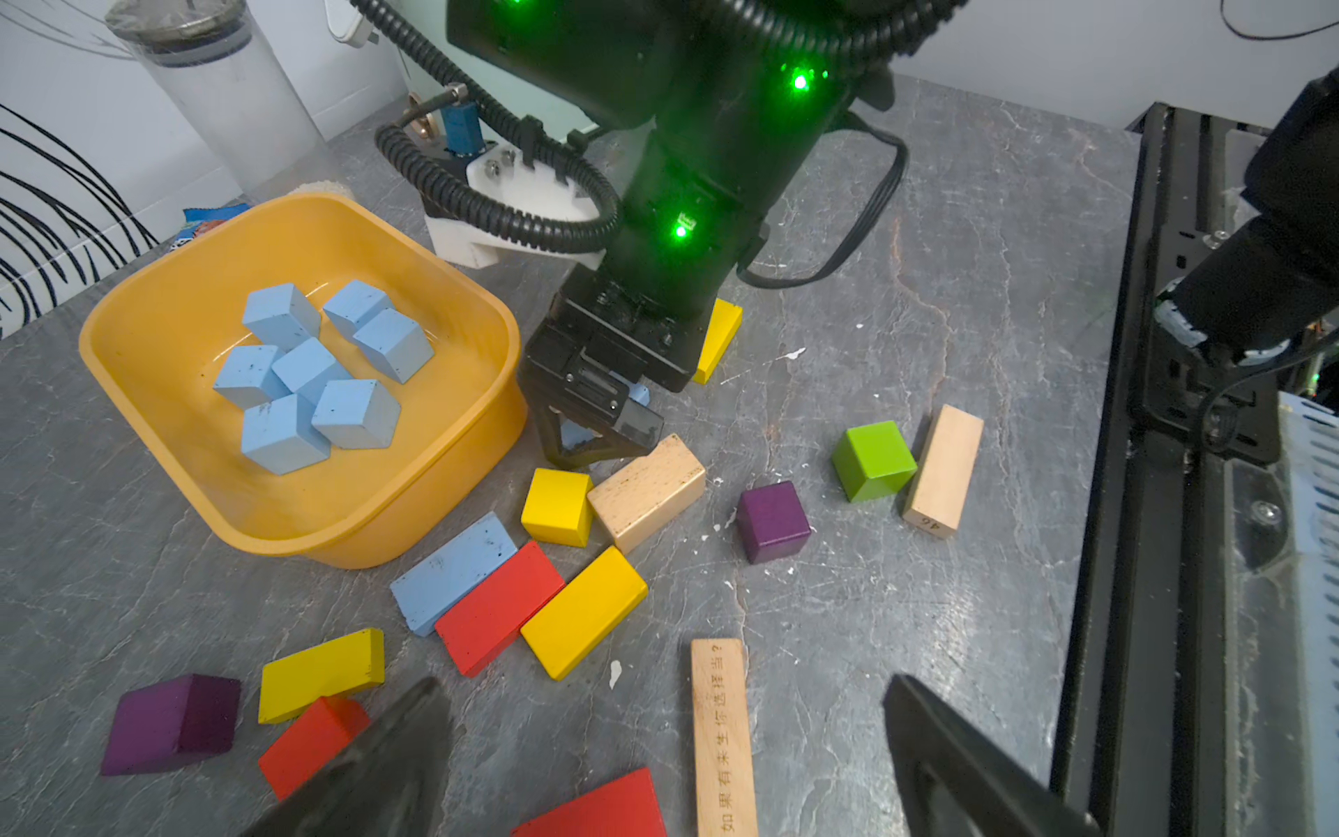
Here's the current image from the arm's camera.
<question>If this photo were printed on thin paper and held up to a light, would the red block at pixel column 481, row 626 look to the left or right of the blue block at pixel column 248, row 381 when seen from the back?</question>
<answer>left</answer>
<question>If the blue block at pixel column 248, row 381 were knocked straight sideways toward the closer of the photo's left and right edges, which edge would it head for, left or right?</question>
<answer>left</answer>
<question>If a pan meant to centre the light-blue block at pixel column 453, row 570 went the right way but far too far, which edge of the view would the light-blue block at pixel column 453, row 570 drift toward, right or left?</question>
<answer>right</answer>
<question>If the picture were mirrored top-to-bottom, would the red block at pixel column 481, row 626 then sit nearer the top edge than the blue block at pixel column 248, row 381?</question>
<answer>yes</answer>
